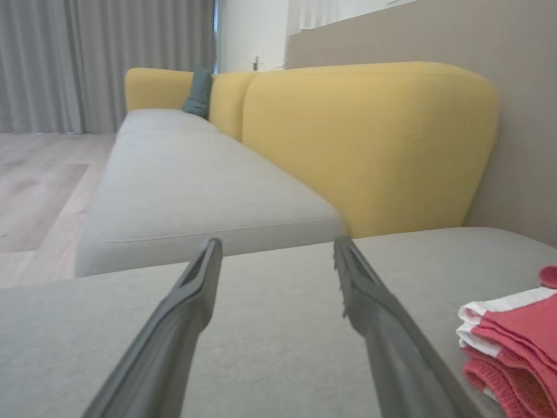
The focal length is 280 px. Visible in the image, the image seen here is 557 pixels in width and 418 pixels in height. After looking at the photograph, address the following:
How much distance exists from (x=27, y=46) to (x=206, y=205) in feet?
11.387

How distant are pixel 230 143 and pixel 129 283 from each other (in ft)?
3.382

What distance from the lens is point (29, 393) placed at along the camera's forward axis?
18.5 cm

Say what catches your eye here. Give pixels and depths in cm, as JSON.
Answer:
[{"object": "garment", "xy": [548, 342], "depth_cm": 19.3}]

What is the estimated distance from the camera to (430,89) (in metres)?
0.567

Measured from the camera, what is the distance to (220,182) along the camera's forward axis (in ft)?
2.264

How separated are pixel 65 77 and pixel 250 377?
3703 mm

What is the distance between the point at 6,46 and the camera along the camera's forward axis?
2599mm

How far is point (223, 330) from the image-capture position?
25.4cm

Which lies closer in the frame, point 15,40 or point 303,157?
point 303,157

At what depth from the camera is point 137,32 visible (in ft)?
9.904

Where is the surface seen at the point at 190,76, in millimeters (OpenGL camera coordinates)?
(-766, 1149, -2479)

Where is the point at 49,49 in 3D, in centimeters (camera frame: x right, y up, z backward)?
(-226.6, 159.0, -273.9)

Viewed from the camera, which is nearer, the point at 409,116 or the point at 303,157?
the point at 409,116

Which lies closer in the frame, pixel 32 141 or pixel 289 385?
pixel 289 385

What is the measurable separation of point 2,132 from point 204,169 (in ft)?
11.137

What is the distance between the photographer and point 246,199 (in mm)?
631

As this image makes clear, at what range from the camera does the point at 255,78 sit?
1460mm
